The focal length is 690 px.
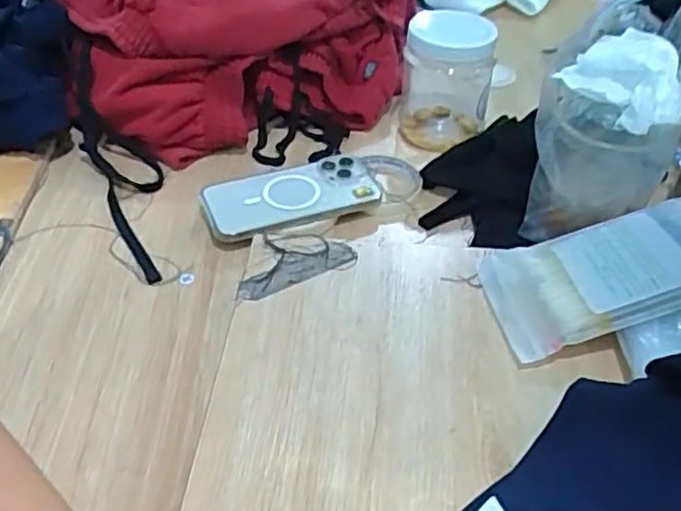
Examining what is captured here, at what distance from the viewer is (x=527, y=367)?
0.48 meters

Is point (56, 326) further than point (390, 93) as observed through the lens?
No

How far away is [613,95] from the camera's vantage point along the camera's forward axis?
1.667 ft

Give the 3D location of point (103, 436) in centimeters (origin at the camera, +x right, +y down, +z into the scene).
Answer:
(-16.2, 12.5, 47.9)

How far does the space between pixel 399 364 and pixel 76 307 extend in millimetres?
281

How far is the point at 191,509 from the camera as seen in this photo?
403mm

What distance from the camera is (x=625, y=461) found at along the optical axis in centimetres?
37.6

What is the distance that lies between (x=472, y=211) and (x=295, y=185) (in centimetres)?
17.3

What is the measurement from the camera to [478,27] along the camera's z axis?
0.70 m

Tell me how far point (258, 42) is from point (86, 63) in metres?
0.18

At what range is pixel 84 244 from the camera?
2.100 ft

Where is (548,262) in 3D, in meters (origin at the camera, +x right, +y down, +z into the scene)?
(0.159, 0.006, 0.518)

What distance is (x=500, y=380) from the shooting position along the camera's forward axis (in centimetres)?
47.2

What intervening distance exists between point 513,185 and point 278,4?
0.30 m

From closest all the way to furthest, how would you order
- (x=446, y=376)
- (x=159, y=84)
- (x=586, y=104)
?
(x=446, y=376)
(x=586, y=104)
(x=159, y=84)

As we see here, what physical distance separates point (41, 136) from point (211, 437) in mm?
415

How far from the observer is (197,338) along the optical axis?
1.826ft

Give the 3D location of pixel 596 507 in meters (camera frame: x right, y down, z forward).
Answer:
(0.141, 0.139, 0.368)

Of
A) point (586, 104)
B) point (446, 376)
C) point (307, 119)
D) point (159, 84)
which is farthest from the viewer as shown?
point (307, 119)

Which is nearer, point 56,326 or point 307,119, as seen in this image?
point 56,326

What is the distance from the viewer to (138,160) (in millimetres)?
729

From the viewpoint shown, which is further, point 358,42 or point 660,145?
point 358,42

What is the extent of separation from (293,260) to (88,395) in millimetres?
181
